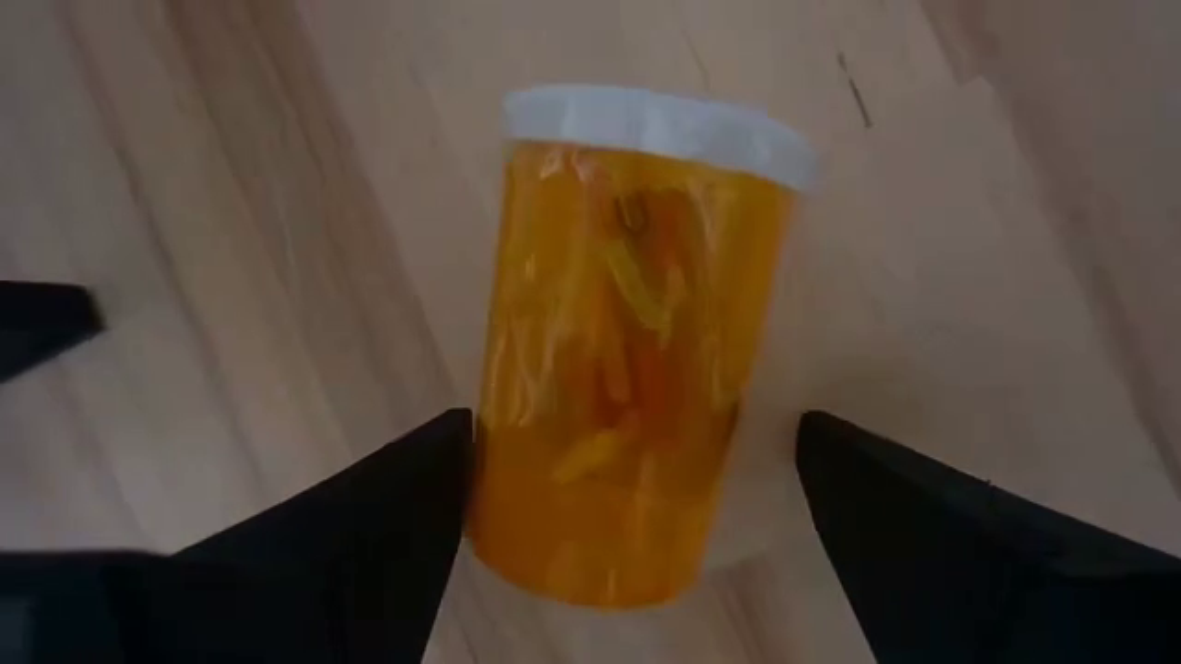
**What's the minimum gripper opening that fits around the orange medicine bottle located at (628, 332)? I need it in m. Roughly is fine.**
About 0.04 m.

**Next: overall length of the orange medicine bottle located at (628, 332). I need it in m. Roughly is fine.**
About 0.08 m.

